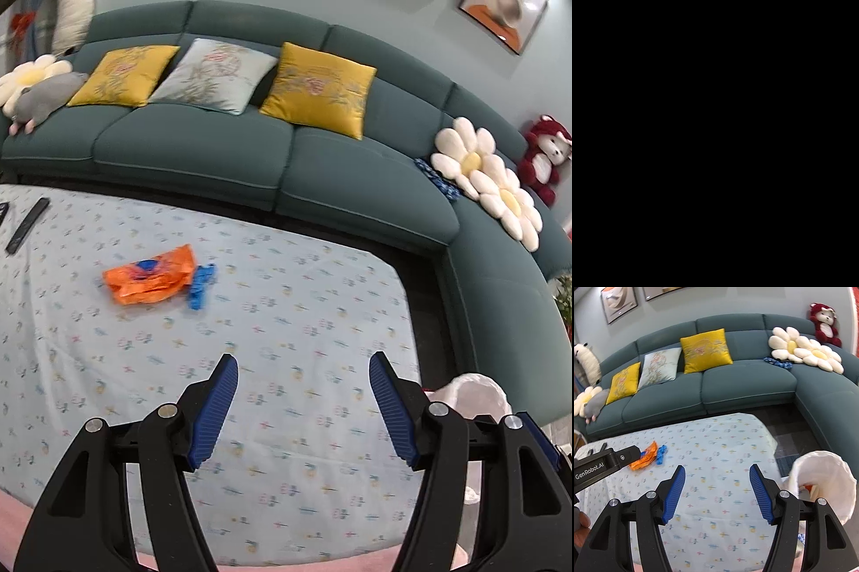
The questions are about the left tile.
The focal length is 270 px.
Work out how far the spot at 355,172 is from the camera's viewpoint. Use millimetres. Approx. 842 millimetres.
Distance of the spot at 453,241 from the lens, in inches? Approx. 35.0 inches.
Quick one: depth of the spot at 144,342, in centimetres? Approx. 33.1 centimetres.
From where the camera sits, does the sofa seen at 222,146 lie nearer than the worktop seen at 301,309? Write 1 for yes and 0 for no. 0
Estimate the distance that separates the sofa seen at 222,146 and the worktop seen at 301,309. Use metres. Approx. 0.631 metres.
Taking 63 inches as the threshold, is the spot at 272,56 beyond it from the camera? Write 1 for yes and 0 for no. 0
